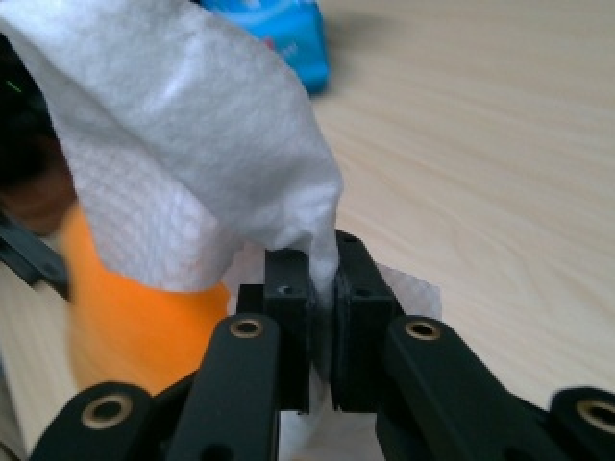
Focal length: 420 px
**Quick one: depth of the wipe near (179, 145)? Use cm.**
7.7

**I'd like to know which is nearer the camera: point (329, 266) or point (108, 360).**
point (329, 266)

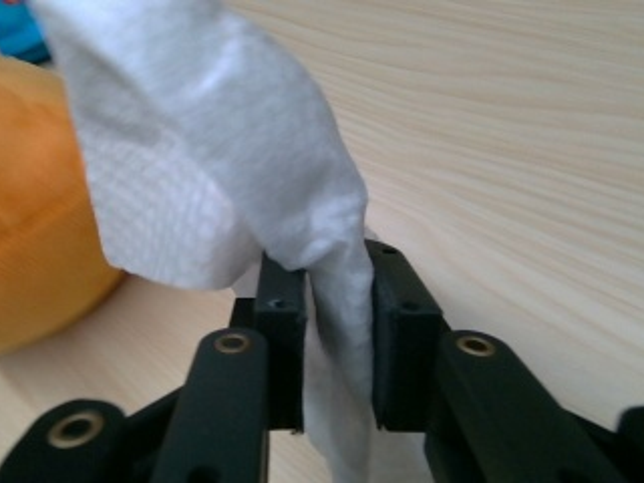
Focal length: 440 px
**Quick one: depth of point (425, 310)? Use cm.**
7.3

**I'd like to know which is nearer the camera: point (39, 296) or the wipe near (202, 151).**
wipe near (202, 151)

